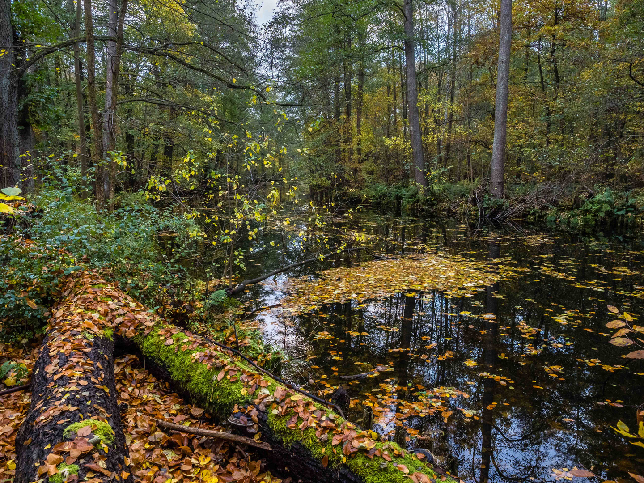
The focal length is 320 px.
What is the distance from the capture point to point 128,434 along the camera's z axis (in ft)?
8.24

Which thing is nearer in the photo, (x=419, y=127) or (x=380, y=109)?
(x=419, y=127)

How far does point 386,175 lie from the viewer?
25.7 meters

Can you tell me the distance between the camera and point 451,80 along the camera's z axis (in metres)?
22.6

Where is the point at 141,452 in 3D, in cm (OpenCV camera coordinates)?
(-132, 154, 237)

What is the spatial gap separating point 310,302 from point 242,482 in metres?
4.07

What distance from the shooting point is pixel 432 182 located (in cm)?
1911

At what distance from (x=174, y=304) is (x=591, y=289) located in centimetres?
785

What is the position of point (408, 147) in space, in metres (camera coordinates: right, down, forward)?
(5.81, -6.28, 21.66)

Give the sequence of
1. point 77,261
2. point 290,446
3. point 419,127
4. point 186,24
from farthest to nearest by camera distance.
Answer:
1. point 419,127
2. point 186,24
3. point 77,261
4. point 290,446

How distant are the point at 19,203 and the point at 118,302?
1840 mm

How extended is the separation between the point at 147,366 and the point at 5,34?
7.39m

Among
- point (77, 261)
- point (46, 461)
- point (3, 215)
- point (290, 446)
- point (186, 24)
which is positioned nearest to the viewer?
point (46, 461)

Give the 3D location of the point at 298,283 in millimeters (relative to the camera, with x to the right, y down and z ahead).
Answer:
(-546, 973, 7547)

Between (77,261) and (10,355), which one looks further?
(77,261)

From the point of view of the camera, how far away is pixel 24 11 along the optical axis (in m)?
8.46

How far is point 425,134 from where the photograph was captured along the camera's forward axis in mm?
25156

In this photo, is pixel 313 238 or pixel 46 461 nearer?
pixel 46 461

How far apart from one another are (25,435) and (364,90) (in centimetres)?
2682

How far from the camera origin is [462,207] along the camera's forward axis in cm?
1659

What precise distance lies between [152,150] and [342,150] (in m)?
12.7

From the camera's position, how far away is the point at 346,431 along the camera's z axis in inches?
89.1

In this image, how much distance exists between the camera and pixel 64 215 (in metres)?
4.53
